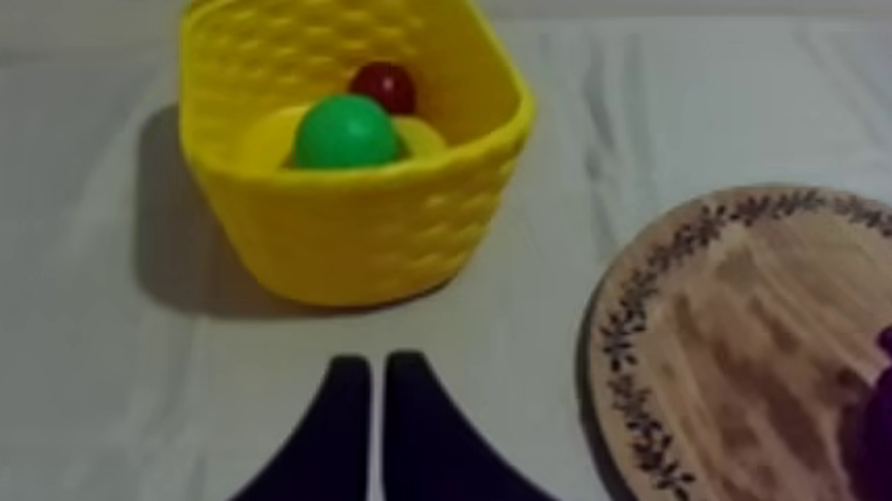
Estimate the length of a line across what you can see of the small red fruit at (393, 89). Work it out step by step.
True size ~ 4.5 cm
Edge pixels: (360, 71), (415, 101)
Size in pixels = sqrt((415 - 360)**2 + (101 - 71)**2) = 63 px
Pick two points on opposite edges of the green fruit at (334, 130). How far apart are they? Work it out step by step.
True size ~ 6.1 cm
Edge pixels: (298, 130), (394, 130)
Size in pixels = 394 - 298 = 96 px
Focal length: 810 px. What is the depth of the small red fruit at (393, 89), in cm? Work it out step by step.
Distance = focal length * true size / size in pixels = 810 * 4.5 / 63 = 57.9 cm
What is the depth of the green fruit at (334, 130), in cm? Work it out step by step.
Distance = focal length * true size / size in pixels = 810 * 6.1 / 96 = 51.5 cm
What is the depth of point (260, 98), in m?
0.590
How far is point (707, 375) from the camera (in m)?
0.412
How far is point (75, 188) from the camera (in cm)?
57.3
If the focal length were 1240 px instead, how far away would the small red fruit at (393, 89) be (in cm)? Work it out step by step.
Distance = focal length * true size / size in pixels = 1240 * 4.5 / 63 = 88.6 cm
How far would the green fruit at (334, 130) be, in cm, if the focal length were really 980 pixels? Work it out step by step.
Distance = focal length * true size / size in pixels = 980 * 6.1 / 96 = 62.3 cm
